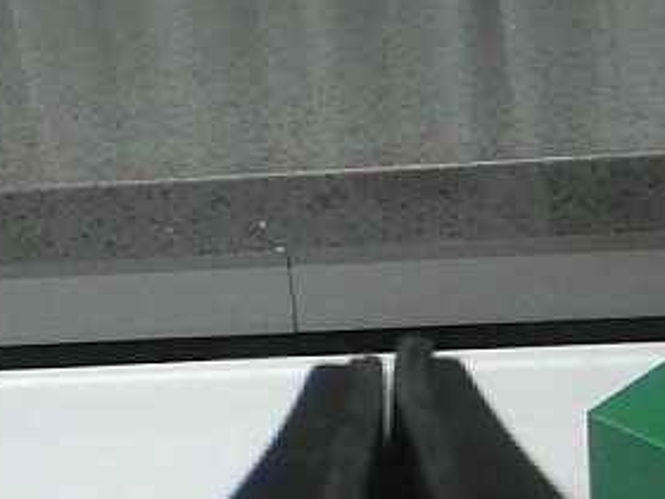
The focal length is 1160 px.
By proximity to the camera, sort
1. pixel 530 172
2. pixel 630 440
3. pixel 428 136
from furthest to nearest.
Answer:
pixel 428 136 > pixel 530 172 > pixel 630 440

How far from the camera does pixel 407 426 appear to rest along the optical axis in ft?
0.353

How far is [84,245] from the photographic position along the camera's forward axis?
57.6 cm

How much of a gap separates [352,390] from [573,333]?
47.5cm

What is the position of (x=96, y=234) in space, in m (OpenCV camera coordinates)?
(-0.114, -0.008, 0.573)

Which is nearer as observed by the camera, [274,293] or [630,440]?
[630,440]

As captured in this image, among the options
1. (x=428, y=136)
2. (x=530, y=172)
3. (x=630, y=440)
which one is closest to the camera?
(x=630, y=440)

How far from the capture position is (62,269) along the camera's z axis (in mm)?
588

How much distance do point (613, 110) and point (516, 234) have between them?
0.094 m

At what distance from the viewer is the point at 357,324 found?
0.589 m

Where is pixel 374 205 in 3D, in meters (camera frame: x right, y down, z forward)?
(0.020, -0.021, 0.549)

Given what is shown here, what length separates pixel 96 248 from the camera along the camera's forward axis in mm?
576

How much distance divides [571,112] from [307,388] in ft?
1.627

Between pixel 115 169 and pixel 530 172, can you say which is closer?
pixel 530 172

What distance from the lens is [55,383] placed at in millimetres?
594

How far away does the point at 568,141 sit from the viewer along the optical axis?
551 mm

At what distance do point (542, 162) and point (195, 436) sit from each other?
0.656 feet

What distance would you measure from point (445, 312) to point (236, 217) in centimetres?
11.4

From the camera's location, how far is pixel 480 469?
0.096m

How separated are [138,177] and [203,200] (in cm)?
3.4

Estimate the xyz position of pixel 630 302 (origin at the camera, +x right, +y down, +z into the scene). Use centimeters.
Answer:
(14.5, 2.6, 56.4)

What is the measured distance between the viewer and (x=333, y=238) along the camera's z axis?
1.838ft
